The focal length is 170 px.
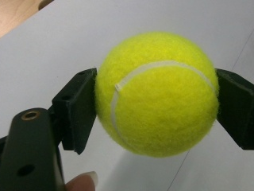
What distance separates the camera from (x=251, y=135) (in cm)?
7.6

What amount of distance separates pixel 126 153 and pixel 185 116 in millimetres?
127

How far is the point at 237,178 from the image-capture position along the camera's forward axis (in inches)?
7.04

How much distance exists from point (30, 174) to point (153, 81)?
2.20 inches

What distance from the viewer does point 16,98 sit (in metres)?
0.22

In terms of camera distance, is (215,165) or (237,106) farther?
(215,165)

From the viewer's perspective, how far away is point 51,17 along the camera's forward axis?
11.13 inches

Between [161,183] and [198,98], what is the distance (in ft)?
0.44

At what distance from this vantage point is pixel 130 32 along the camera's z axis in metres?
0.27

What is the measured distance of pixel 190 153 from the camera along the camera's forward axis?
191 millimetres

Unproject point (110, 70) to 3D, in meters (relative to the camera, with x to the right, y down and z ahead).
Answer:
(-0.008, -0.013, 0.089)

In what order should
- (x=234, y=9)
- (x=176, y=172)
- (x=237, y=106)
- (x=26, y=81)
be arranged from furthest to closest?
(x=234, y=9) > (x=26, y=81) > (x=176, y=172) > (x=237, y=106)

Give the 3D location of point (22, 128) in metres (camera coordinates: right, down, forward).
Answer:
(-0.040, 0.013, 0.070)

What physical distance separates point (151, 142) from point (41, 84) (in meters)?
0.19

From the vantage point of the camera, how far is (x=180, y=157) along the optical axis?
0.19m

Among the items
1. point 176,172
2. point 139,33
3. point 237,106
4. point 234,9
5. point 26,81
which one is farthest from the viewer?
point 234,9

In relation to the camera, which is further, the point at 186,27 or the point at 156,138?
the point at 186,27

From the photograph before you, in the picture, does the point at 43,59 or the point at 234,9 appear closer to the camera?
the point at 43,59

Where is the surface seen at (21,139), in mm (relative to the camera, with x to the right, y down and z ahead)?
(-37, 16, 64)

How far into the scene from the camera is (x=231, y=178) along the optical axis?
179 millimetres

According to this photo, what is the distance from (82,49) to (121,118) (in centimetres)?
19.5

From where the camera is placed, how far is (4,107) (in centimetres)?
21.8

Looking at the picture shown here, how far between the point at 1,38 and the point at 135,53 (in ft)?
0.87
